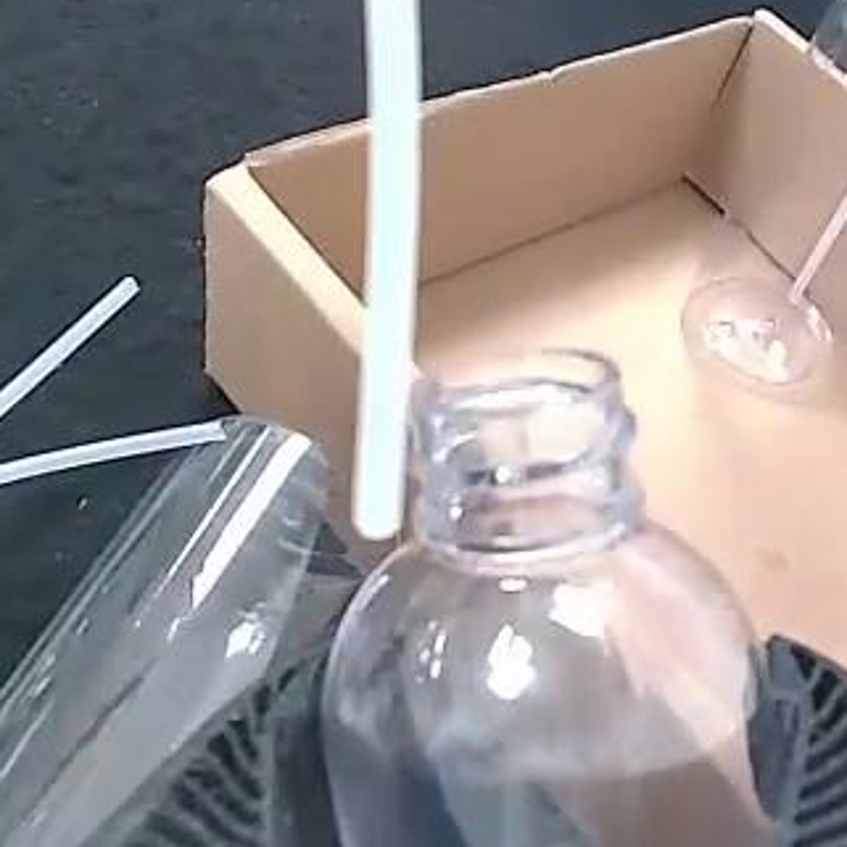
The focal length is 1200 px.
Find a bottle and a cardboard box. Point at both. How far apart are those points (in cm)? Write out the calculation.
Bottle: pixel (542, 700), depth ≈ 10.1 cm
Cardboard box: pixel (589, 183), depth ≈ 28.7 cm
Offset in the image plane ≈ 9.0 cm
Depth offset = 28.7 − 10.1 = 18.6 cm
Distance = √(offset in the image plane² + depth offset²) = √(9.0² + 18.6²) = 20.7 cm
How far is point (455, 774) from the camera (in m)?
0.102
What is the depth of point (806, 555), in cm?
25.5
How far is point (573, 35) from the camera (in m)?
0.329
